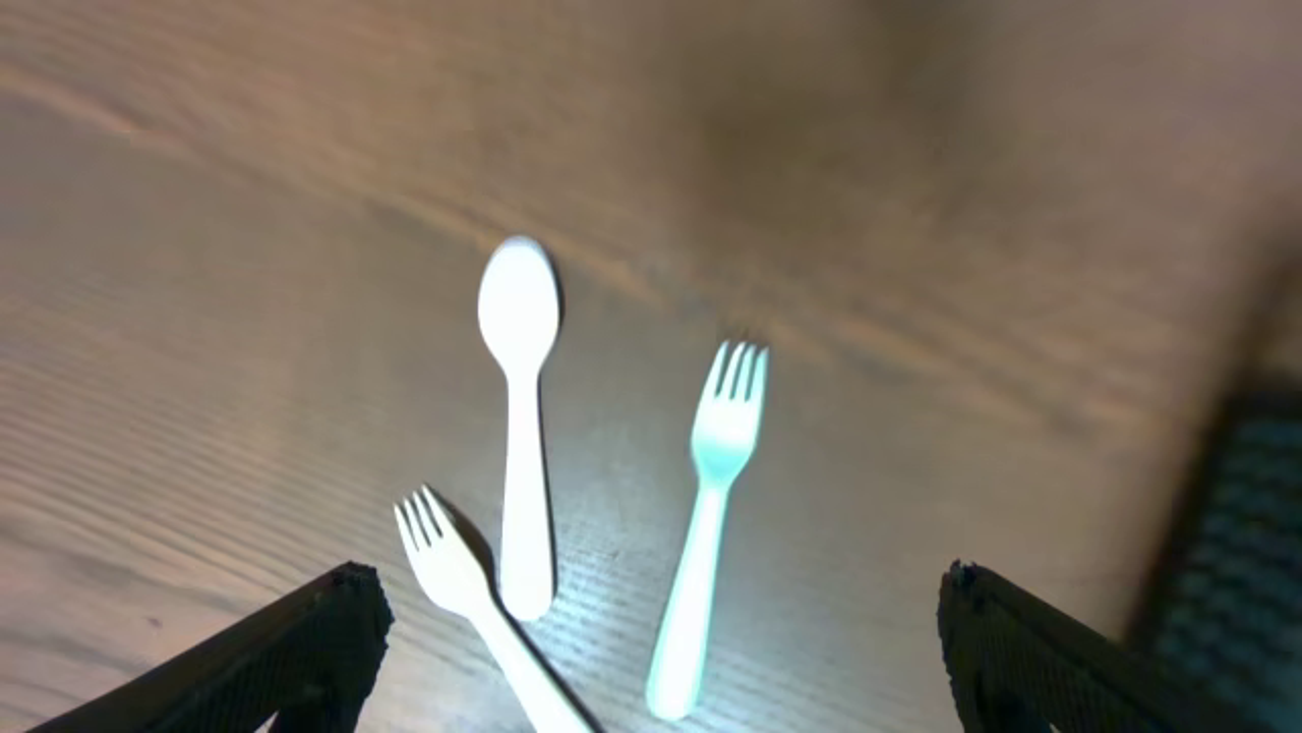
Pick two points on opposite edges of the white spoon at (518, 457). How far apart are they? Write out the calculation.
Real size ≈ 16.3 cm
Opposite edges: (518, 237), (518, 617)
Apparent size = 617 - 237 = 380 px
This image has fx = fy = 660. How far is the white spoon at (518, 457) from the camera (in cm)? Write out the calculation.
Distance from the camera = focal length * real size / apparent size = 660 * 16.3 / 380 = 28.3 cm
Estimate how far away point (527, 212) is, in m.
0.280
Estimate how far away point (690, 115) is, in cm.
27.4
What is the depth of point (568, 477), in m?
0.283
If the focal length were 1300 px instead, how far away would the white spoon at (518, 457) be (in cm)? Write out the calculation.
Distance from the camera = focal length * real size / apparent size = 1300 * 16.3 / 380 = 55.8 cm
